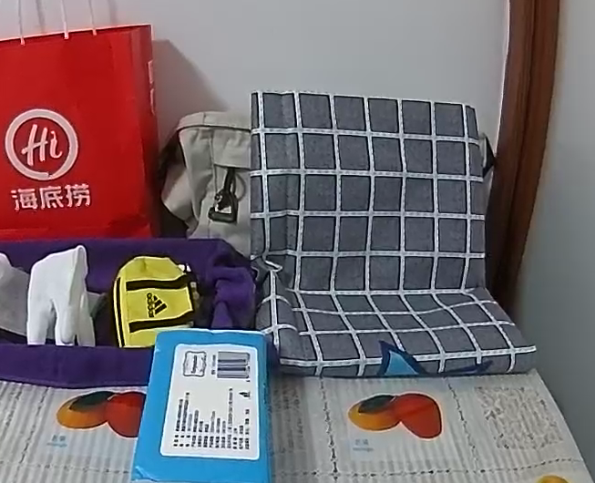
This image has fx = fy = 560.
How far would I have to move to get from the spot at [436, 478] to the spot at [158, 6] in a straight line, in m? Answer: roughly 0.599 meters
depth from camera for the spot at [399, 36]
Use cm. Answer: 70.3 centimeters from the camera.
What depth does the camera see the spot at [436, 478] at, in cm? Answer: Roughly 40.3 centimeters.
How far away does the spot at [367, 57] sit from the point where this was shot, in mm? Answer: The spot at [367, 57] sits about 711 millimeters away.
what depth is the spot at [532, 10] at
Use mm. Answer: 664 millimeters or so.
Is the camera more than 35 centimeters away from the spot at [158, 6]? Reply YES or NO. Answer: YES.
